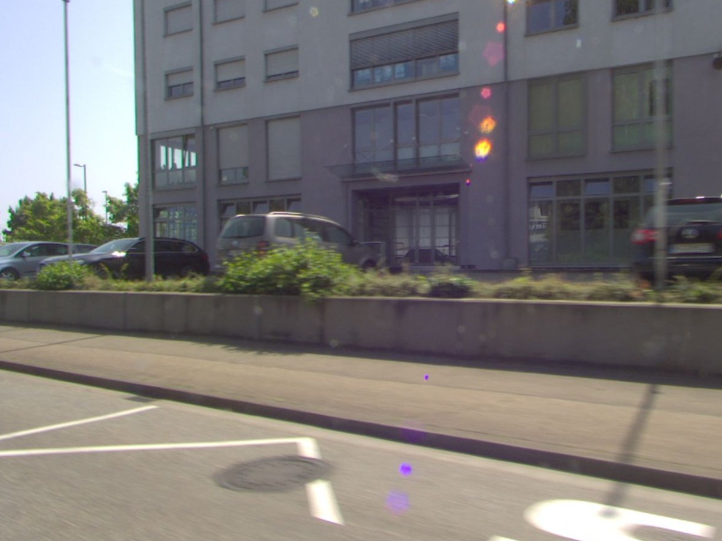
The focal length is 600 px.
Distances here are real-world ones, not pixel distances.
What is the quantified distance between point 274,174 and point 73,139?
37.4 ft

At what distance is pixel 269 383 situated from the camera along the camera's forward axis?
7.81 metres

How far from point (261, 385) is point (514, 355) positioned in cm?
339

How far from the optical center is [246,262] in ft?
40.8

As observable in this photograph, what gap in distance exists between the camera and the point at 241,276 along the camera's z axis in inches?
471

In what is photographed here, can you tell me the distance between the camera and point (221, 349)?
10657 millimetres

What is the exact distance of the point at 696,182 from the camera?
1770cm

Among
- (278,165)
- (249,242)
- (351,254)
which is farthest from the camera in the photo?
(278,165)

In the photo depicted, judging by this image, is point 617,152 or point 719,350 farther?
point 617,152

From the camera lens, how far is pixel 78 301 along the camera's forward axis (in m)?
15.2

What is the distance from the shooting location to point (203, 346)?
36.4 feet

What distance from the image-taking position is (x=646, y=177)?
18829mm

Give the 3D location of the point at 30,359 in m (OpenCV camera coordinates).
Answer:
(-5.38, 1.41, 10.66)

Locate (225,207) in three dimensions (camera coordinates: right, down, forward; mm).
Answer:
(-6277, -2860, 29327)

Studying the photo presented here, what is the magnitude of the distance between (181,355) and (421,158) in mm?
15220

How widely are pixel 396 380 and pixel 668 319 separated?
3.44m

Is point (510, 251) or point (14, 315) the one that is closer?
point (14, 315)

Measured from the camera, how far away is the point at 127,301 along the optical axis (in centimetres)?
1395

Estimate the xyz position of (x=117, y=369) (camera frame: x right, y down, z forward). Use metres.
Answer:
(-3.55, 1.40, 9.36)

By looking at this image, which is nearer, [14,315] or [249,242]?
[249,242]

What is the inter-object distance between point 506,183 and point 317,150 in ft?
28.7

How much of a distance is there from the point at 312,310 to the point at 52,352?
472cm

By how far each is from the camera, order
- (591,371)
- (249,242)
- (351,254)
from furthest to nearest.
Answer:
(351,254)
(249,242)
(591,371)
